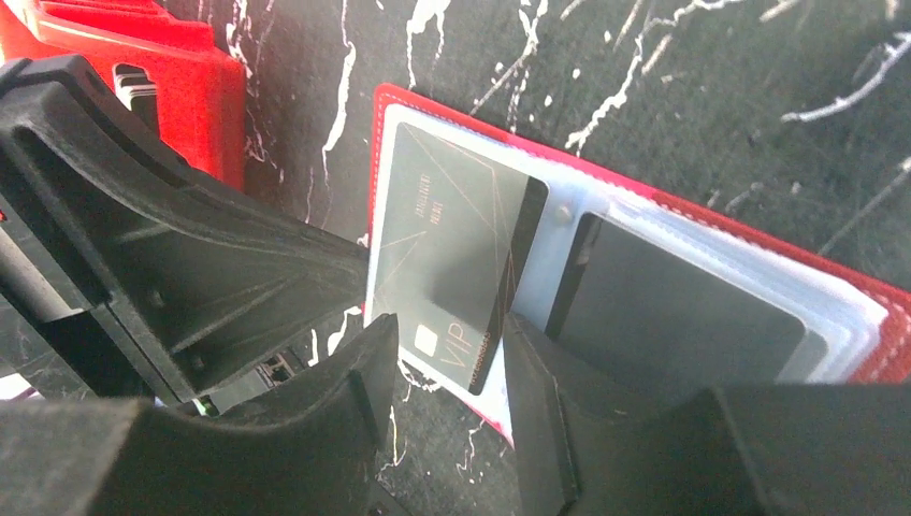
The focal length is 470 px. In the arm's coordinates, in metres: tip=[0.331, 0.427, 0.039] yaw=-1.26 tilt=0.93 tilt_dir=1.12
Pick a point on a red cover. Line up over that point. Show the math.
Red cover: pixel (886, 366)
Going straight down, the gripper lands at: (470, 313)
Offset right in the picture ≈ 0.102 m
Offset up in the picture ≈ 0.016 m (as if seen from straight overhead; perspective puts the point's pixel below the landing spot)
Picture right, in the arm's axes = (cos(yaw), sin(yaw)) = (cos(-1.26), sin(-1.26)) = (0.306, -0.952)
Picture up, in the arm's axes = (-sin(yaw), cos(yaw)) = (0.952, 0.306)
Move = offset right × picture right + offset up × picture up = 0.102 × (0.306, -0.952) + 0.016 × (0.952, 0.306) = (0.046, -0.092) m
Target = tip + move = (0.331, 0.427) + (0.046, -0.092) = (0.377, 0.335) m
Length of the move = √(0.046² + (-0.092)²) = 0.103 m
Lined up before the move (within 0.02 m)? 0.103 ≥ 0.02, so no
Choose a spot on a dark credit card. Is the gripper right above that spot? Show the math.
Dark credit card: pixel (463, 203)
Going straight down, the gripper lands at: (470, 313)
Offset right in the picture ≈ -0.002 m
Offset up in the picture ≈ 0.037 m
Picture right, in the arm's axes = (cos(yaw), sin(yaw)) = (cos(-1.26), sin(-1.26)) = (0.306, -0.952)
Picture up, in the arm's axes = (-sin(yaw), cos(yaw)) = (0.952, 0.306)
Move = offset right × picture right + offset up × picture up = -0.002 × (0.306, -0.952) + 0.037 × (0.952, 0.306) = (0.035, 0.013) m
Target = tip + move = (0.331, 0.427) + (0.035, 0.013) = (0.366, 0.440) m
Length of the move = √(0.035² + 0.013²) = 0.037 m
Lined up (within 0.02 m)? 0.037 ≥ 0.02, so no
